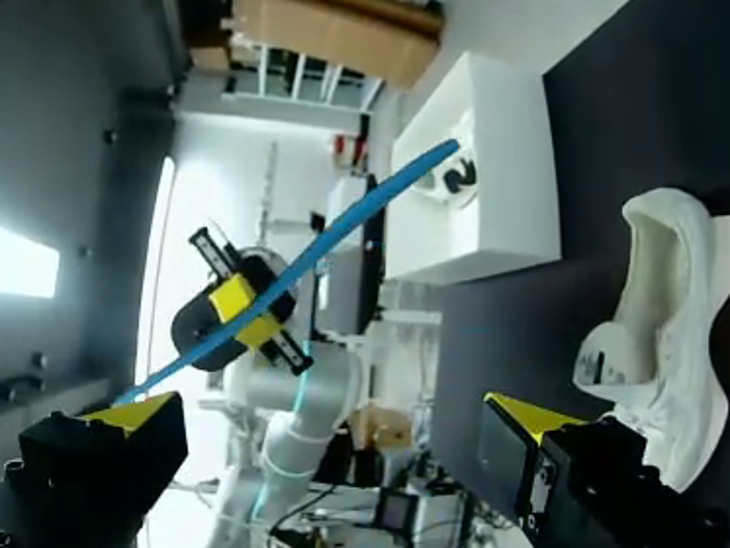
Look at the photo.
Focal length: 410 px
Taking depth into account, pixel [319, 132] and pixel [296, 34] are 6.7 ft apart.
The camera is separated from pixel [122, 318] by 14.6 ft.
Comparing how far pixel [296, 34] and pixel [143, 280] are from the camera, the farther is pixel [143, 280].
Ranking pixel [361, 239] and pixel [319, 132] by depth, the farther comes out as pixel [319, 132].
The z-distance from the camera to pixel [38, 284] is 6.0 ft.
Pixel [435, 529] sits 6.0 ft from the camera.
